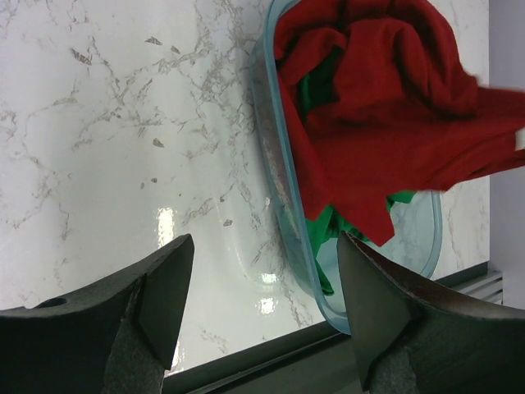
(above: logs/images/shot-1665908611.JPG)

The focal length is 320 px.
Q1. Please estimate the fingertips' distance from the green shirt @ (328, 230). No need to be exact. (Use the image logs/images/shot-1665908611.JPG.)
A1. About 233 mm from the green shirt @ (328, 230).

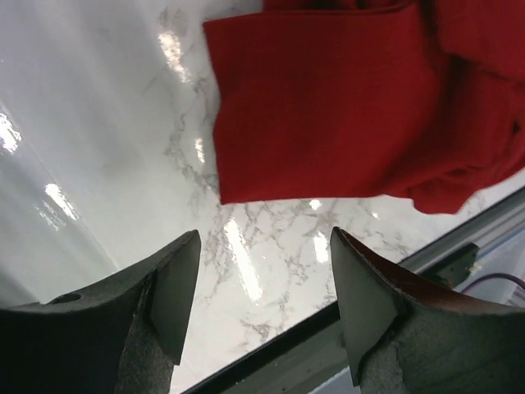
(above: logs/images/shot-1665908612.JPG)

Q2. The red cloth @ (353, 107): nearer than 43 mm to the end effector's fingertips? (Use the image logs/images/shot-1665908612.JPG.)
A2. Nope

